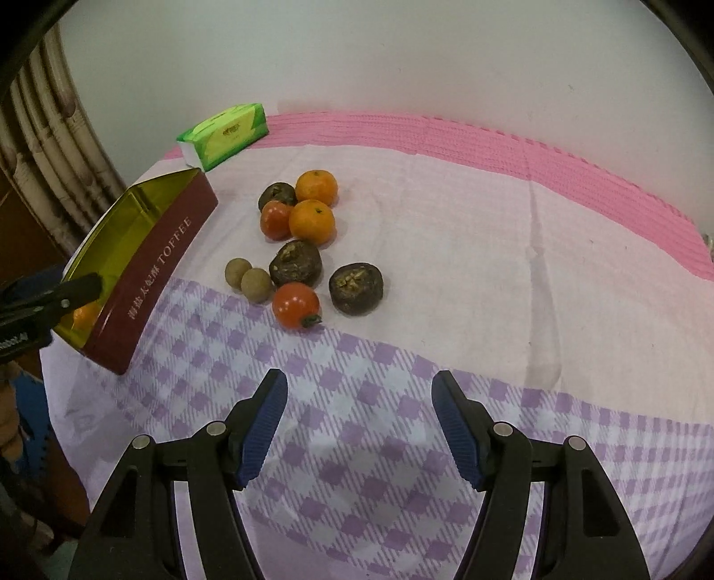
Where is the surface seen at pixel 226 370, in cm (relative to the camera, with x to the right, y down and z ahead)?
(-9.2, 4.7, 17.2)

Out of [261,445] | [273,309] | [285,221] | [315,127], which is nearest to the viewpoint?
[261,445]

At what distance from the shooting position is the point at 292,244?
0.188m

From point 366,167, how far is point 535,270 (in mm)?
209

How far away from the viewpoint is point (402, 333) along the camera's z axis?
176 mm

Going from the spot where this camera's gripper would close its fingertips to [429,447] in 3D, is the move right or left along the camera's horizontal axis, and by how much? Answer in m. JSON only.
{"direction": "right", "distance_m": 0.039}

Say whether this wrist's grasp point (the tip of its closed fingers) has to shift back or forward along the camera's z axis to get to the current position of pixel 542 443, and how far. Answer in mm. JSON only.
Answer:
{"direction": "back", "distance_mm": 64}

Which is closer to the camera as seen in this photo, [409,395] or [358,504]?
[358,504]

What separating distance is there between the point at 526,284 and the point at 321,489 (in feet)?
0.661

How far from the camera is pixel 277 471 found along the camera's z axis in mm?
135

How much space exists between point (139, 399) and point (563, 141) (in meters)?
0.624

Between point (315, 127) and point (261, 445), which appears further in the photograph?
point (315, 127)

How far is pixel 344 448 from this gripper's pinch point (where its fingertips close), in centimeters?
4.9

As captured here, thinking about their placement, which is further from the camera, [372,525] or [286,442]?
[286,442]

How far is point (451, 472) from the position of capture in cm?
12.7

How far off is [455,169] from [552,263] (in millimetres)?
154

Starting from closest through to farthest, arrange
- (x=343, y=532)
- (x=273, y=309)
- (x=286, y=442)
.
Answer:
(x=343, y=532)
(x=286, y=442)
(x=273, y=309)

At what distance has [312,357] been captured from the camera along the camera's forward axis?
17.2 centimetres

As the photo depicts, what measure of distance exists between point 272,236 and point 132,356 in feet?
0.569

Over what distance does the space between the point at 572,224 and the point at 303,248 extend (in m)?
0.273

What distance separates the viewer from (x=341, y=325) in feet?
0.602

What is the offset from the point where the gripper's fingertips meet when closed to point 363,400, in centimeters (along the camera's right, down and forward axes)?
(0.2, 2.2, 2.6)

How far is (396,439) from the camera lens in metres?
0.141

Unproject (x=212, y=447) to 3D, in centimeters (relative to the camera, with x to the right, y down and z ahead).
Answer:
(-4.3, 4.2, 6.4)

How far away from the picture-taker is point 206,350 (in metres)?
0.181

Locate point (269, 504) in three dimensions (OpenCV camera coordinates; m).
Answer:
(-0.052, 0.119, 0.123)

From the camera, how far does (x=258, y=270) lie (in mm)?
189
